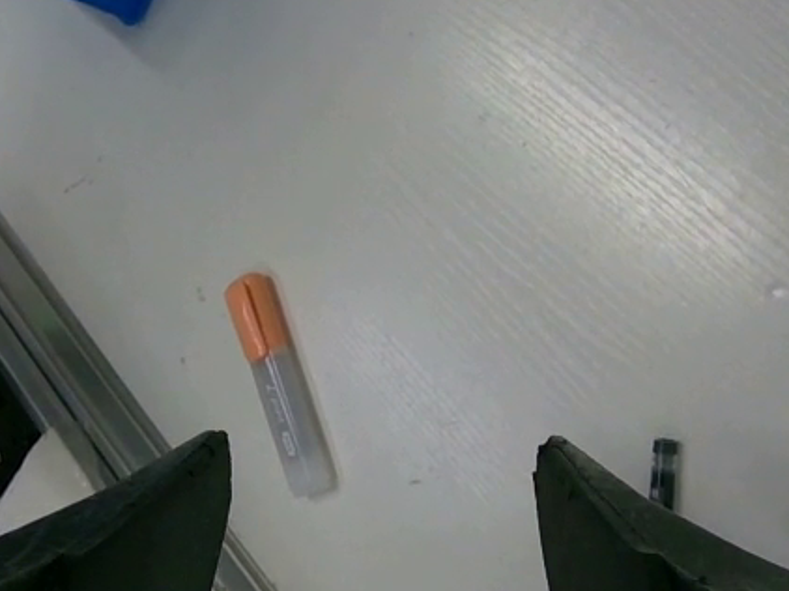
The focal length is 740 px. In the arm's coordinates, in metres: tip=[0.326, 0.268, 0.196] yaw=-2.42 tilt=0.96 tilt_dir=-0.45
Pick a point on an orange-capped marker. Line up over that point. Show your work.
Orange-capped marker: pixel (253, 300)
Where the gripper would land: (608, 396)
Gap right in the picture ≈ -0.177 m
Gap up in the picture ≈ 0.044 m
Picture right, in the arm's axes = (cos(yaw), sin(yaw)) = (cos(-2.42), sin(-2.42)) = (-0.751, -0.661)
Picture up, in the arm's axes = (-sin(yaw), cos(yaw)) = (0.661, -0.751)
Move = gap right · picture right + gap up · picture up = -0.177 · (-0.751, -0.661) + 0.044 · (0.661, -0.751) = (0.162, 0.084) m
Goal = tip + move = (0.326, 0.268) + (0.162, 0.084) = (0.488, 0.352) m
Distance to move = √(0.162² + 0.084²) = 0.182 m
Lined up to begin with (within 0.02 m)? 0.182 ≥ 0.02, so no
